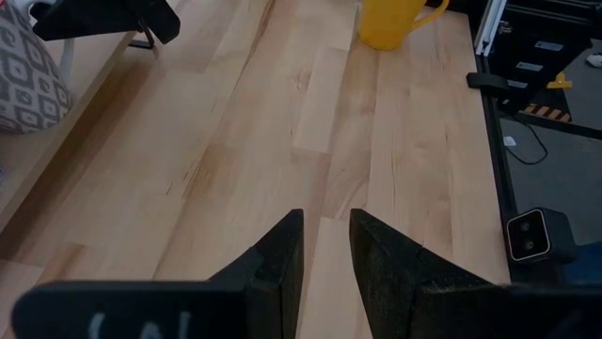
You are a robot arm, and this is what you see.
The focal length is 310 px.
lens-to-spot at column 88, row 18 distance	25 cm
lens-to-spot at column 403, row 86 distance	42 cm
lens-to-spot at column 185, row 167 distance	33 cm
